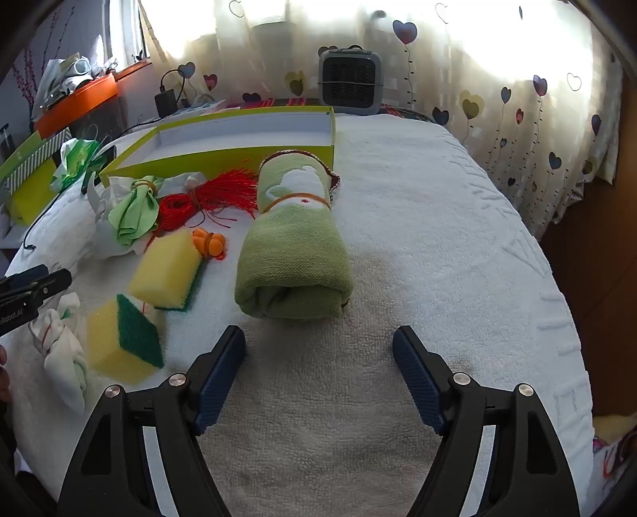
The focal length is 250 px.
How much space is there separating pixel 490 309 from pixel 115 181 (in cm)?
32.4

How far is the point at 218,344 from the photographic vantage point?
9.3cm

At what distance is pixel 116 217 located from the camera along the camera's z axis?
0.135 m

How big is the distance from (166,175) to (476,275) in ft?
0.933

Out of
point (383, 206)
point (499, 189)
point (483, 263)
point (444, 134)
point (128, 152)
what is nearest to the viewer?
point (483, 263)

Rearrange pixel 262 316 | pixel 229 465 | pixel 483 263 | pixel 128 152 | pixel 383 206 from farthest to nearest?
pixel 128 152, pixel 383 206, pixel 483 263, pixel 262 316, pixel 229 465

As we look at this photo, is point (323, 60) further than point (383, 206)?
Yes

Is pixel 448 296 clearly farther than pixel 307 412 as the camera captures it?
Yes

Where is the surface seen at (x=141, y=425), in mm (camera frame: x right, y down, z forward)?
(-60, 54, 54)

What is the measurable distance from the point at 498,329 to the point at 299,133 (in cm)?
30.2

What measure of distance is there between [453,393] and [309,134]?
30.6 centimetres

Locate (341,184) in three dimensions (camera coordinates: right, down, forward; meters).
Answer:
(0.022, -0.072, 0.206)

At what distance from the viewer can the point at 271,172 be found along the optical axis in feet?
0.467

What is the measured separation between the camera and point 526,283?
136 millimetres

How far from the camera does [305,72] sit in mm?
432

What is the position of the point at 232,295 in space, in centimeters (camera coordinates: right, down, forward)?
(-4.8, 1.7, 13.4)

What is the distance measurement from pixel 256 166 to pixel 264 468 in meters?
0.214

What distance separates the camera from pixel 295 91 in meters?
0.476

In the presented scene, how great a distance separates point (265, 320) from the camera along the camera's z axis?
124 mm

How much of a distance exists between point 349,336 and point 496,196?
0.766 feet

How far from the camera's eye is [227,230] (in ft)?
0.554

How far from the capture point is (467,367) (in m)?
0.103

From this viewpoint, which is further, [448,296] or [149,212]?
[149,212]
